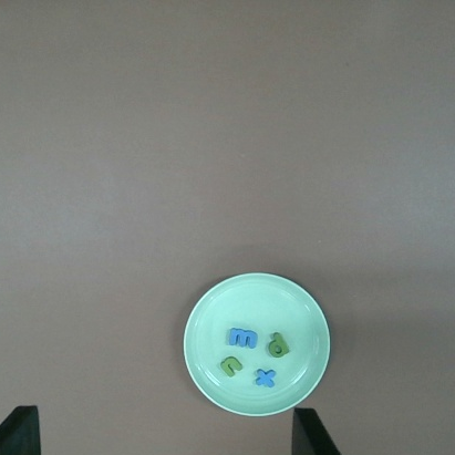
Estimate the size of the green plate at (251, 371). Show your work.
Actual size: about 19.9 cm
Opposite edges: (184, 344), (329, 344)
Apparent size = 329 - 184 = 145 px
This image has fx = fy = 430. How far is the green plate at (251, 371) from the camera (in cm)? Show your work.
Distance from the camera = focal length * actual size / apparent size = 430 * 19.9 / 145 = 59.0 cm
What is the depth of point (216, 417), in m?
0.625
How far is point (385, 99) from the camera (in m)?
0.588
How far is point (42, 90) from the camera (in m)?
0.601
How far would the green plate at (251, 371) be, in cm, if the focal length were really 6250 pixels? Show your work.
Distance from the camera = focal length * actual size / apparent size = 6250 * 19.9 / 145 = 857.8 cm
